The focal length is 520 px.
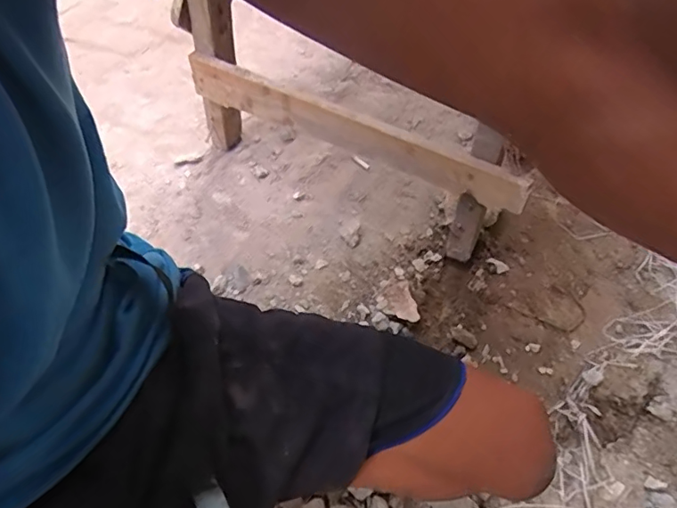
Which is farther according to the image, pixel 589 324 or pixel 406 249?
pixel 406 249

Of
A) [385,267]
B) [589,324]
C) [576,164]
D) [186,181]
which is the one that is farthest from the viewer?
[186,181]

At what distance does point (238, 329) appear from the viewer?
452 millimetres

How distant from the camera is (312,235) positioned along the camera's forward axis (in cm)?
89.8

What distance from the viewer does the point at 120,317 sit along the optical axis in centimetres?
41.0

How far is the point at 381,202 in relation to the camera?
3.162 ft

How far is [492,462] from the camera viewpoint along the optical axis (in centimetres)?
43.9

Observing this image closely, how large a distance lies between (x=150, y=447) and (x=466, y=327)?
51.3 cm

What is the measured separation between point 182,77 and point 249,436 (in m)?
1.057

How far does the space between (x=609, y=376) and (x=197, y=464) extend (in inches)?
21.13

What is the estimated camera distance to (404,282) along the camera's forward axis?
0.800 m

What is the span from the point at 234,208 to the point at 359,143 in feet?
0.951

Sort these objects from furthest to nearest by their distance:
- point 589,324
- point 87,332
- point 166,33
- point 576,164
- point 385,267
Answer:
1. point 166,33
2. point 385,267
3. point 589,324
4. point 87,332
5. point 576,164

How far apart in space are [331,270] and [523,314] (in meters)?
0.302

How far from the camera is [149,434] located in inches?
15.29

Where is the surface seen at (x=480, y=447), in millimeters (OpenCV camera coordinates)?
(121, 165, 442)

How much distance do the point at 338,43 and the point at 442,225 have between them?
802mm

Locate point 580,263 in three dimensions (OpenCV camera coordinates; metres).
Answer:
(0.380, 0.015, 0.814)

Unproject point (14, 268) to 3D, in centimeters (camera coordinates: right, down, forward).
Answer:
(-13.8, 0.6, 22.2)

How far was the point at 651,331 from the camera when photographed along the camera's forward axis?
728 millimetres

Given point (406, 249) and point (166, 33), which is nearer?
point (406, 249)

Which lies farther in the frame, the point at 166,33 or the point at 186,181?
the point at 166,33

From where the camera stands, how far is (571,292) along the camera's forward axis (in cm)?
78.8
